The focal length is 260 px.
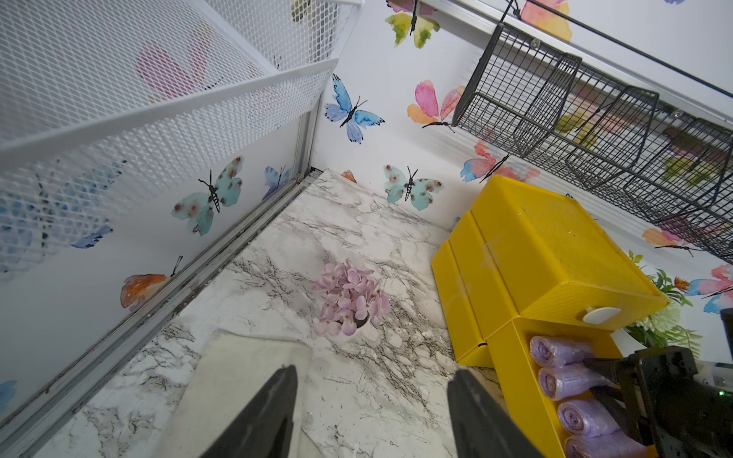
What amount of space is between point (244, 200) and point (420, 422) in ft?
1.53

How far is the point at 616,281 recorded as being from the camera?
305 mm

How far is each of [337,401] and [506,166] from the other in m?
0.52

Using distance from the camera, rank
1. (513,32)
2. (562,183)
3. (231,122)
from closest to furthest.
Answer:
(231,122), (513,32), (562,183)

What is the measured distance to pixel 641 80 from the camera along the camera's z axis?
38.0 centimetres

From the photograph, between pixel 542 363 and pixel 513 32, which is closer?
pixel 542 363

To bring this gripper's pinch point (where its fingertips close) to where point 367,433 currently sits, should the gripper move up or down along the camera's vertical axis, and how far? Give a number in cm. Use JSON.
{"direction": "down", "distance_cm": 18.3}

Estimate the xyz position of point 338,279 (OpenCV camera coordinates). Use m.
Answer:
(-0.039, 0.055, 0.322)

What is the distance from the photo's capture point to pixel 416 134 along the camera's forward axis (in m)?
0.56

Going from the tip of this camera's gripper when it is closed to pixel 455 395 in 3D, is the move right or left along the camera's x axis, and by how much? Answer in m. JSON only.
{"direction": "right", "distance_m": 0.026}

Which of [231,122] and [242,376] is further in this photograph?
[242,376]

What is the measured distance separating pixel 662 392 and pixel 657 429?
0.111 ft

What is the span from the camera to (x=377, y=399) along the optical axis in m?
0.35

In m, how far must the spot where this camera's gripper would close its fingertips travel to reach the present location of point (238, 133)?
0.15

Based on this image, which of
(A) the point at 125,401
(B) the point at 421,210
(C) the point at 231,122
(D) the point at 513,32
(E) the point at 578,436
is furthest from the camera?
(B) the point at 421,210

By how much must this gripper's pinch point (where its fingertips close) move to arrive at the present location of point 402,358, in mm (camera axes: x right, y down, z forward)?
(50, 132, 303)

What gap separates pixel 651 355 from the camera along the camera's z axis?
26.2 cm

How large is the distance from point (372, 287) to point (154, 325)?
283 mm

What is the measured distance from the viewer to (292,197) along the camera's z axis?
57.3 centimetres

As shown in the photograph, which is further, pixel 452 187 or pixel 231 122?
pixel 452 187

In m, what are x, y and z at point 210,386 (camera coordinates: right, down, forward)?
(-0.180, 0.162, 0.290)

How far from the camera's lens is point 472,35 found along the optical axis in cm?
42.6

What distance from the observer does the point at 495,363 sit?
13.89 inches

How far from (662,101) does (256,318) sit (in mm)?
676

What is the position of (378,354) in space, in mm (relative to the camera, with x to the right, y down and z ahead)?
(13, 173, 390)

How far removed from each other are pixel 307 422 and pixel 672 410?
1.190ft

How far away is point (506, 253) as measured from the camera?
0.36m
